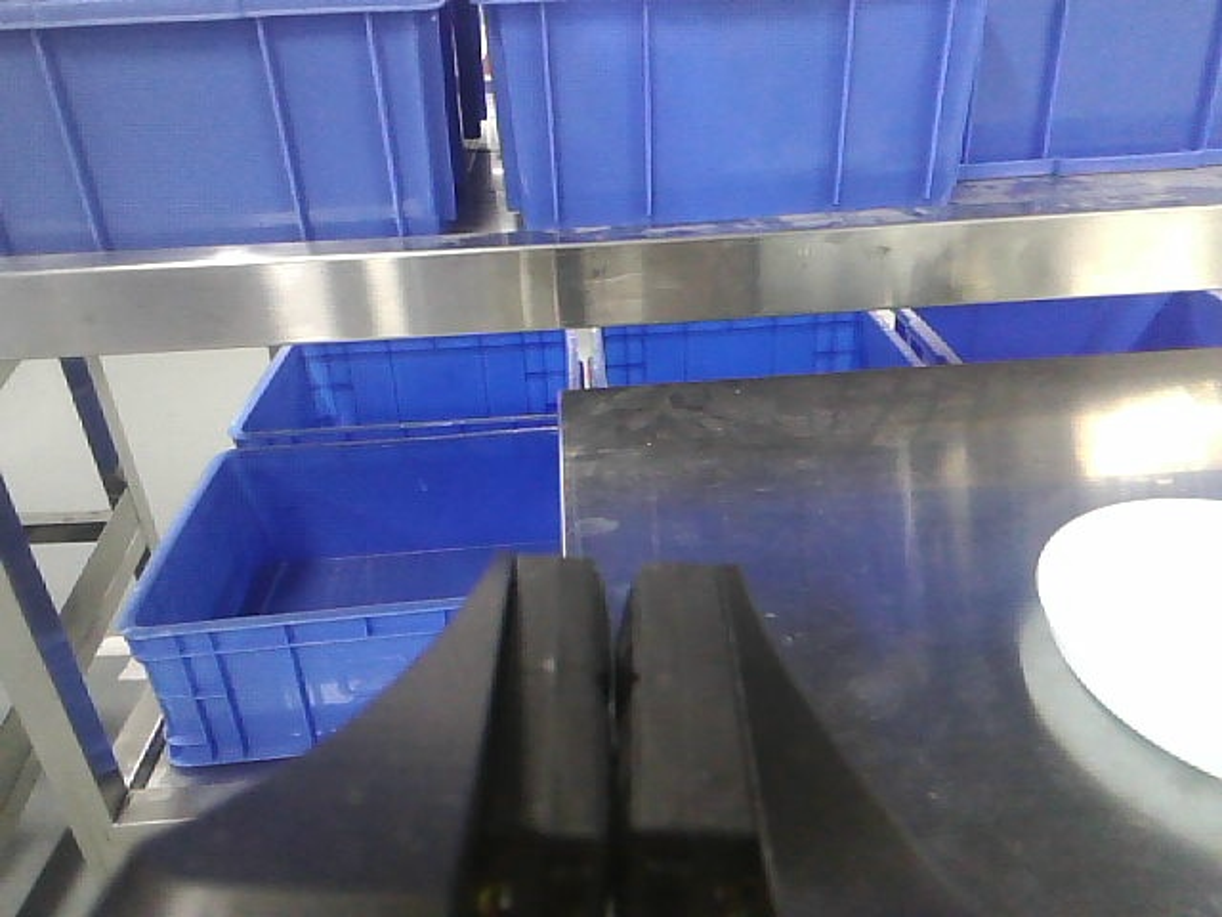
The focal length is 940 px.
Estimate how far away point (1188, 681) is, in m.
0.382
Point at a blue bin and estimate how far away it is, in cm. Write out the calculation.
Location: (642, 109)
Opposite edges: (499, 114), (965, 114)
Span in pixels = 965 - 499 = 466 px
Real span ~ 31.5 cm
Depth = focal length * real span / span in pixels = 940 * 31.5 / 466 = 63.5 cm
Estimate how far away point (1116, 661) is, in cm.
38.0
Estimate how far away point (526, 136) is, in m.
0.634
